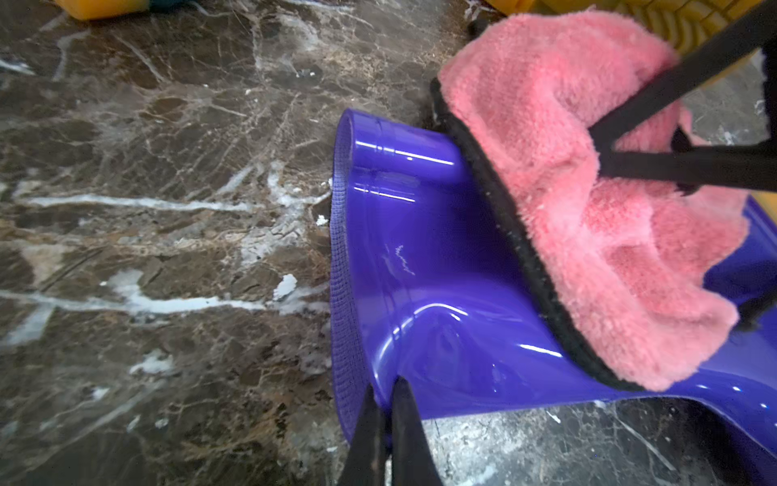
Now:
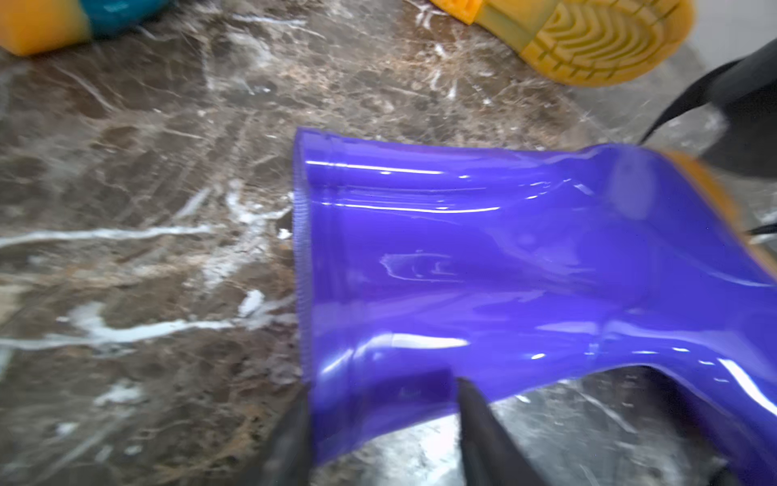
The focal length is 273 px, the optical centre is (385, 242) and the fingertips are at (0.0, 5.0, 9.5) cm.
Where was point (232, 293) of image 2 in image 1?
[267, 275]
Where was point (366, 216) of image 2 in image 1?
[401, 207]
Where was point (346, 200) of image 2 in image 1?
[384, 189]
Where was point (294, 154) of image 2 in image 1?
[338, 138]
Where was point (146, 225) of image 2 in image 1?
[188, 198]
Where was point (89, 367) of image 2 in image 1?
[125, 335]
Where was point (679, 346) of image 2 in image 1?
[736, 385]
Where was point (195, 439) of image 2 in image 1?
[222, 419]
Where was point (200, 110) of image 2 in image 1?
[246, 88]
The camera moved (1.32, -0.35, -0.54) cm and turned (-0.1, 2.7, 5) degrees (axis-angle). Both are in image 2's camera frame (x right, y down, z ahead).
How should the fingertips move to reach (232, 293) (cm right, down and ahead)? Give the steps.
In image 1: (267, 275)
Lens distortion: small
Corrected for the turn = (267, 275) rotated by (0.1, -2.7, -5) degrees = (255, 286)
Disparity in x = 255 - 232 = 23 px
Pixels from centre = 255 - 385 = -130 px
Depth = (focal length * move right - pixels from centre * move ahead) / disparity = (273 * 1.32 - (-130) * (-0.54)) / 23 = (360.36 - 70.2) / 23 = 290.16 / 23 = 12.6 cm
Right of the camera ≈ -7.1 cm
Down from the camera ≈ 2.2 cm
From the fingertips = (right, down, depth) - fingertips = (-7.1, 2.2, 12.6) - (0.0, 5.0, 9.5) = (-7.1, -2.8, 3.1) cm
Between the fingers? no
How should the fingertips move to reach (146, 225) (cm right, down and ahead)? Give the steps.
In image 1: (188, 198)
Lens distortion: small
Corrected for the turn = (188, 198) rotated by (0.1, -2.7, -5) degrees = (164, 214)
Disparity in x = 164 - 146 = 18 px
Pixels from centre = 164 - 385 = -221 px
Depth = (focal length * move right - pixels from centre * move ahead) / disparity = (273 * 1.32 - (-221) * (-0.54)) / 18 = (360.36 - 119.34) / 18 = 241.02 / 18 = 13.4 cm
Right of the camera = (x - centre x) * depth / focal length = (146 - 385) * 13.4 / 273 = -11.7 cm
Down from the camera = (y - centre y) * depth / focal length = (225 - 242) * 13.4 / 273 = -0.8 cm
From the fingertips = (right, down, depth) - fingertips = (-11.7, -0.8, 13.4) - (0.0, 5.0, 9.5) = (-11.7, -5.8, 3.9) cm
Between the fingers? no
